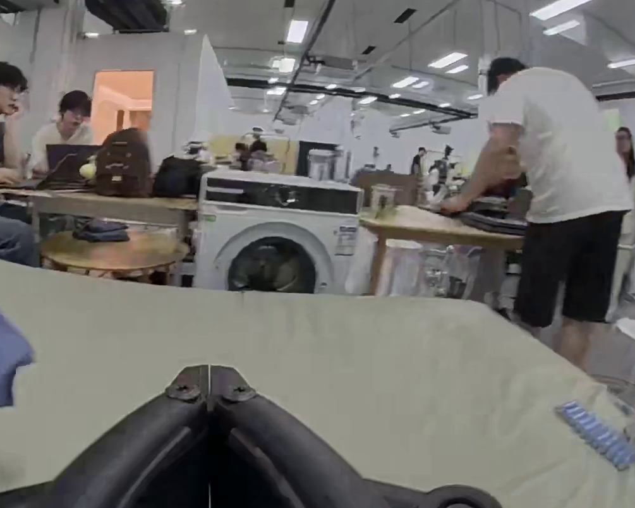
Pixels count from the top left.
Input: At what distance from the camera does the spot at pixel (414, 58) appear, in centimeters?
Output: 773.9 centimeters
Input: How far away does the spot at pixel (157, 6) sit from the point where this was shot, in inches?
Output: 173.0 inches
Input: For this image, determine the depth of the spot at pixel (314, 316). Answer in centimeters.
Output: 84.1 centimeters
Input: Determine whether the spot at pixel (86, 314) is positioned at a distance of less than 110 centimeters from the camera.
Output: yep
